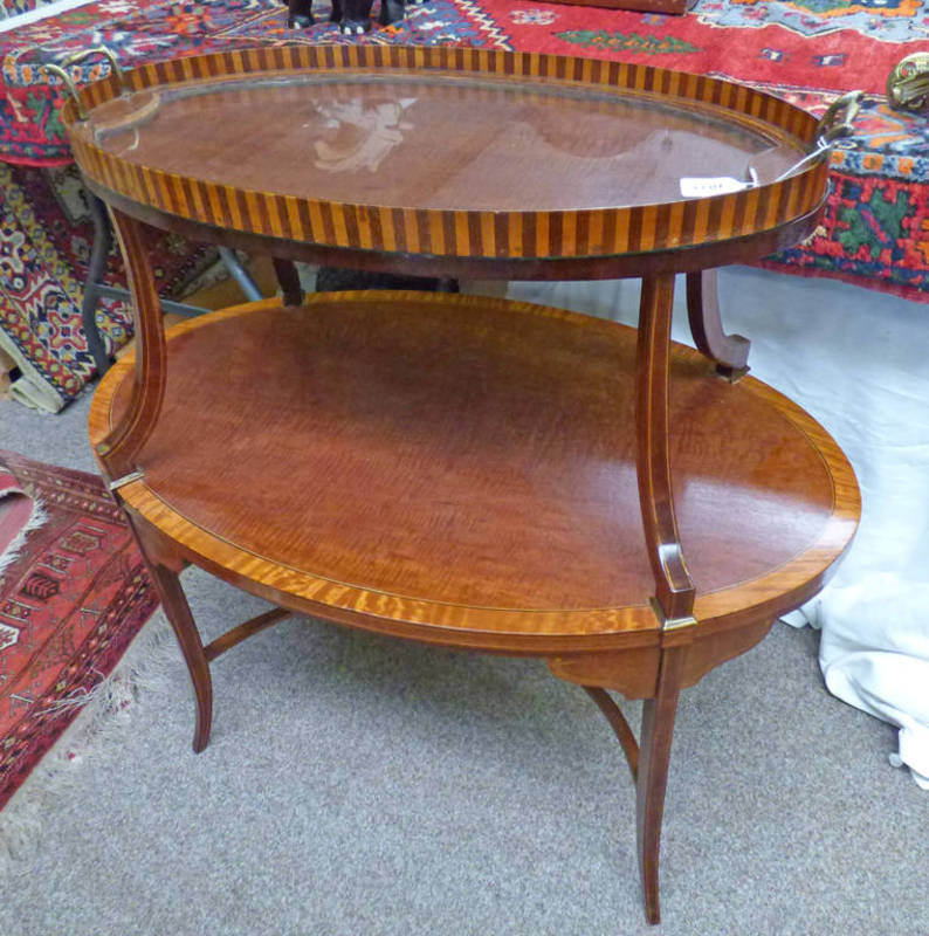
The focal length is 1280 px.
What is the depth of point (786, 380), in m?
1.731
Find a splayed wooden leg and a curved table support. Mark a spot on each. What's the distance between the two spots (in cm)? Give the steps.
Splayed wooden leg: pixel (656, 771), depth ≈ 133.2 cm
Curved table support: pixel (656, 452), depth ≈ 117.7 cm
Difference across the image ≈ 33.1 cm
Depth difference = 133.2 - 117.7 = 15.5 cm
Distance = √(difference across the image² + depth difference²) = √(33.1² + 15.5²) = 36.5 cm
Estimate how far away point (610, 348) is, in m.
1.588
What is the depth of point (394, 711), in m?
1.694
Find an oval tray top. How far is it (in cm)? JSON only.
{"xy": [449, 151], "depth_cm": 129.3}
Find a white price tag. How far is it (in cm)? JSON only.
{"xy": [710, 185], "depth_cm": 114.1}
